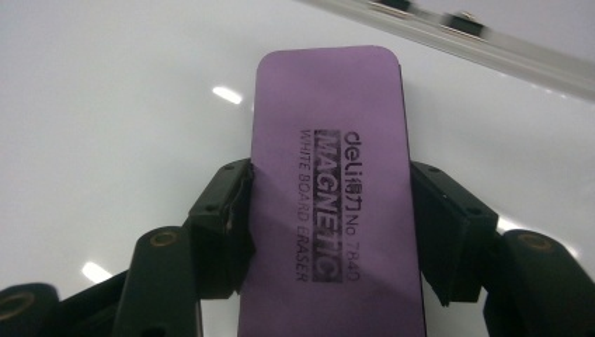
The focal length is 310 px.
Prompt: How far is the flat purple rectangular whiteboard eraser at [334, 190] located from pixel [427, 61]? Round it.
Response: around 9 cm

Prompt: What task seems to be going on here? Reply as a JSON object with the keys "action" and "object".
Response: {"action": "gripping", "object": "whiteboard eraser"}

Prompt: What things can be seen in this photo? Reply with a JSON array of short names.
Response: ["purple whiteboard eraser", "black gripper fingers", "glossy white surface", "pale rail with small black parts"]

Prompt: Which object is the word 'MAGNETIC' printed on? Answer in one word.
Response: Eraser

